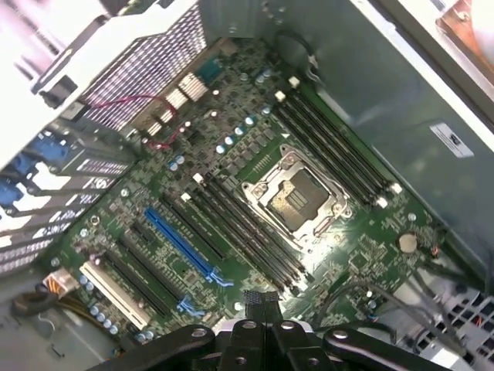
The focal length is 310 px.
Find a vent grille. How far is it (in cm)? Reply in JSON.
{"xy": [155, 59], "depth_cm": 22.8}
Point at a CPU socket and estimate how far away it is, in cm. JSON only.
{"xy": [294, 197], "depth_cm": 31.9}
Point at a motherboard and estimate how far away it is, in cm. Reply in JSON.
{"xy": [259, 195], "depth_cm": 31.4}
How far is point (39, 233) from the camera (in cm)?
26.4
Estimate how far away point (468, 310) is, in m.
0.319
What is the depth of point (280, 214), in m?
0.318
